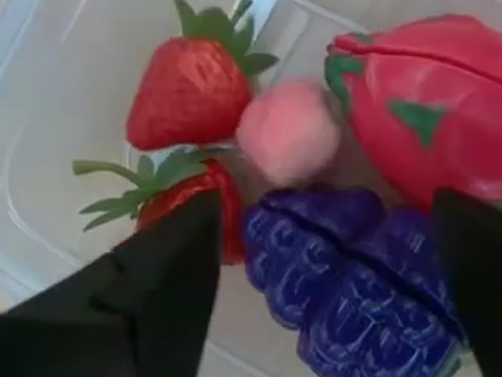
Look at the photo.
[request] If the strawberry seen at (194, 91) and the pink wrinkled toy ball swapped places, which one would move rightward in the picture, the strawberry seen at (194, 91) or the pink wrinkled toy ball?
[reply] The strawberry.
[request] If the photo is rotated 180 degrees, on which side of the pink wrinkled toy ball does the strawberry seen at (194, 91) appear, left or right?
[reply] Right.
